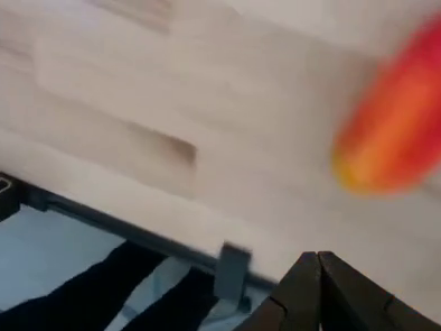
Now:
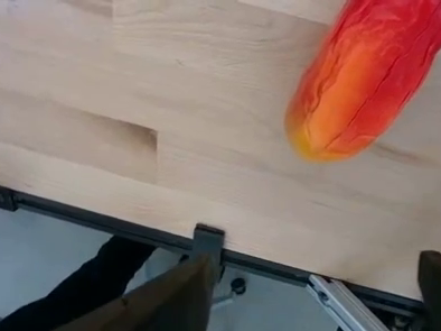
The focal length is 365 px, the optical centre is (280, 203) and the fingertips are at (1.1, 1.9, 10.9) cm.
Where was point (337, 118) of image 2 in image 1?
[389, 151]
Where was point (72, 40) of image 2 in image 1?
[126, 53]
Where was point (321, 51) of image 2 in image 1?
[378, 85]
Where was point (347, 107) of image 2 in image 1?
[402, 140]
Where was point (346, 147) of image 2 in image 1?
[391, 181]
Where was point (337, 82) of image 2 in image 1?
[395, 115]
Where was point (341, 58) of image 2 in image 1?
[403, 93]
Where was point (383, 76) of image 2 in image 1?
out of view
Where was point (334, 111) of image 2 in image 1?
[387, 144]
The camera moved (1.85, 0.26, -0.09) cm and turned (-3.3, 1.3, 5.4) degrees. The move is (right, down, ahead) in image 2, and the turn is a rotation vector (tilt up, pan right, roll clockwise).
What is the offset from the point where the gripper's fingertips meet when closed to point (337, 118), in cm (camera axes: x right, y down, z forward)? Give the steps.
Match in image 1: (389, 151)
Lens distortion: small
With the camera's turn undone = (389, 151) rotated by (3.3, -1.3, -5.4) degrees = (375, 120)
Shift in x = 375 − 337 = 38 px
Pixels from centre = 375 − 280 = 95 px
Depth = (focal length × move right − pixels from centre × move ahead) / shift = (365 × 1.85 − 95 × (-0.09)) / 38 = (675.25 − (-8.55)) / 38 = 683.8 / 38 = 18.0 cm
Right of the camera = (x − centre x) × depth / focal length = (337 − 280) × 18.0 / 365 = 2.8 cm
Down from the camera = (y − centre y) × depth / focal length = (118 − 203) × 18.0 / 365 = -4.2 cm
Offset = (right, down, depth) − fingertips = (2.8, -4.2, 18.0) − (1.1, 1.9, 10.9) = (1.7, -6.1, 7.1) cm
Between the fingers? no
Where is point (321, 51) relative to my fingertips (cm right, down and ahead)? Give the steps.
Match in image 1: (378, 85)
Lens distortion: small
With the camera's turn undone = (378, 85) rotated by (3.3, -1.3, -5.4) degrees = (358, 54)
Shift in x = 358 − 321 = 37 px
Pixels from centre = 358 − 280 = 78 px
Depth = (focal length × move right − pixels from centre × move ahead) / shift = (365 × 1.85 − 78 × (-0.09)) / 37 = (675.25 − (-7.02)) / 37 = 682.27 / 37 = 18.4 cm
Right of the camera = (x − centre x) × depth / focal length = (321 − 280) × 18.4 / 365 = 2.1 cm
Down from the camera = (y − centre y) × depth / focal length = (51 − 203) × 18.4 / 365 = -7.7 cm
Offset = (right, down, depth) − fingertips = (2.1, -7.7, 18.4) − (1.1, 1.9, 10.9) = (1.0, -9.6, 7.5) cm
Between the fingers? no
